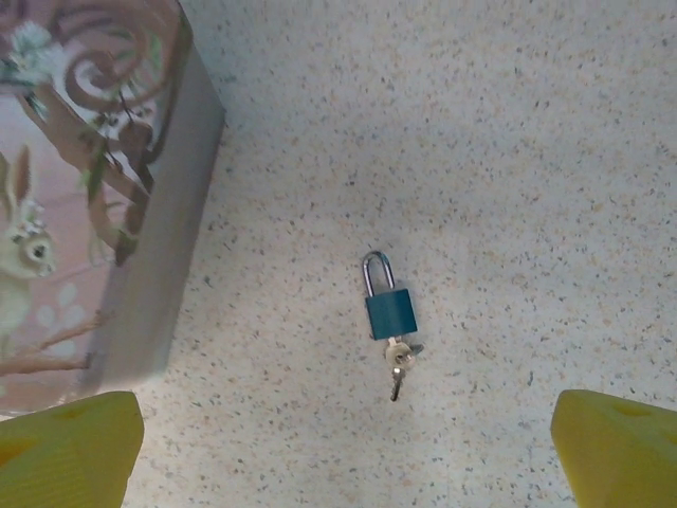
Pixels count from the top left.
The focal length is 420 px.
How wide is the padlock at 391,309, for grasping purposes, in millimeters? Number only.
23
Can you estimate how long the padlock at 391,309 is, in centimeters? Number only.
4.8
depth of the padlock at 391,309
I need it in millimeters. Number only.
228
